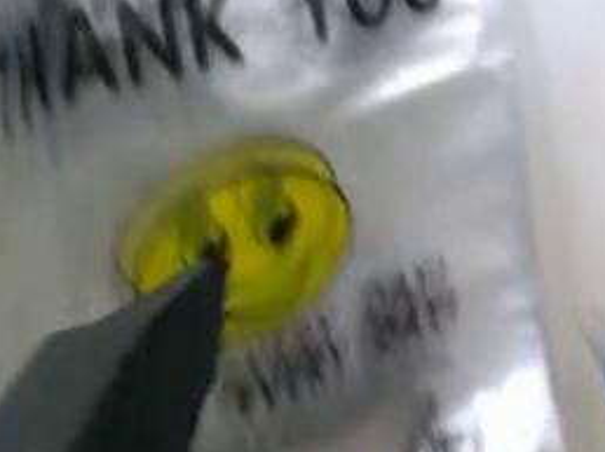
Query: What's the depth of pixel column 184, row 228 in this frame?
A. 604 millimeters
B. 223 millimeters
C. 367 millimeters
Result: C.
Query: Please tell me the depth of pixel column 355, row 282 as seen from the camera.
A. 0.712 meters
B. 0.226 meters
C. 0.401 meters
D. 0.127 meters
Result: C.
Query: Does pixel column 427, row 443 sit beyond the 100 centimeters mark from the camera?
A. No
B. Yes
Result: A.
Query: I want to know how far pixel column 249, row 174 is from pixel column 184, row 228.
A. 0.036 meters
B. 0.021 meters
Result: A.
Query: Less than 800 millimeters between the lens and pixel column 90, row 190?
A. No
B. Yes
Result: B.
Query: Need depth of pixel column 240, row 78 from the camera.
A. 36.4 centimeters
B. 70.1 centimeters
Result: A.
